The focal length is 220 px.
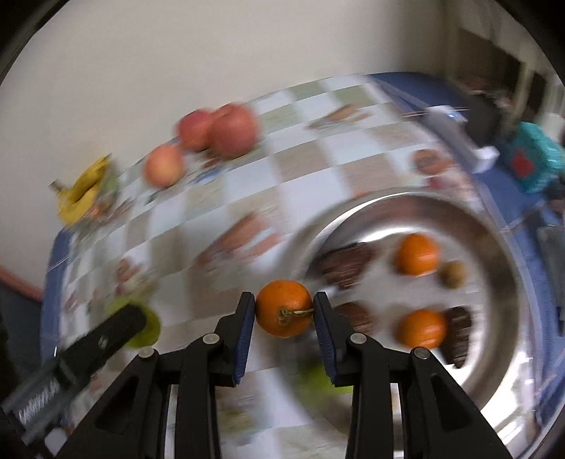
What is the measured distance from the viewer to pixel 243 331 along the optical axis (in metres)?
0.084

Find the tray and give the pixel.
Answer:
[494,248]

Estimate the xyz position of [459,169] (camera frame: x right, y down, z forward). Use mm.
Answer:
(213, -88, 184)

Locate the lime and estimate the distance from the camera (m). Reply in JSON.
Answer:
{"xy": [146, 330], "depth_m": 0.104}

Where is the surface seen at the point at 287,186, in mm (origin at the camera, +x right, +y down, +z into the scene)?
(7, -62, 234)

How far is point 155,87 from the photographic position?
0.274m

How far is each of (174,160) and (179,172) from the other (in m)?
0.023

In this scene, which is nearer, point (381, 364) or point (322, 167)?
point (381, 364)

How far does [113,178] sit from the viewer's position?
0.356 metres

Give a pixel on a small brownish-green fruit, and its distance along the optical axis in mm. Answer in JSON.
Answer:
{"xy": [452, 274], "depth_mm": 143}

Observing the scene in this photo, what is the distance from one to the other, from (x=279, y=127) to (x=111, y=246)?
347mm

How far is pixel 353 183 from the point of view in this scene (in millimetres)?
215

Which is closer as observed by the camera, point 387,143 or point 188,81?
point 387,143

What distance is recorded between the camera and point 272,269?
0.208m

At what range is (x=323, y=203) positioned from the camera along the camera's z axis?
0.710 feet

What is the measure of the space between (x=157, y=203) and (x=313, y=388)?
320mm

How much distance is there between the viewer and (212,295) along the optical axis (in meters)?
0.214

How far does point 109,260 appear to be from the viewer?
0.934 feet

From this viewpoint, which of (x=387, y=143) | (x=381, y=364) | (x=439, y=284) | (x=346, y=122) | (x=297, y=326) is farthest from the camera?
(x=346, y=122)

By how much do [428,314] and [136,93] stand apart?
531mm
